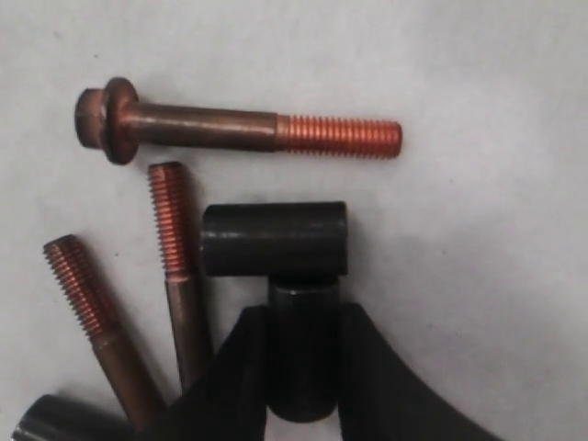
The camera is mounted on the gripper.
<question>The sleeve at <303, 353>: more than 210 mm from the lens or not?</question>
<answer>No</answer>
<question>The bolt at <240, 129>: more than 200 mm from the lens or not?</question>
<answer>No</answer>
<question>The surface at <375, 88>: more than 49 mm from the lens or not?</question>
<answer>Yes</answer>
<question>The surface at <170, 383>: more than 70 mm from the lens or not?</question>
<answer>Yes</answer>
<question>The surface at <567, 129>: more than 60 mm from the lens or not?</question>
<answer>Yes</answer>
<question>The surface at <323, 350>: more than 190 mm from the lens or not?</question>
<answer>No</answer>
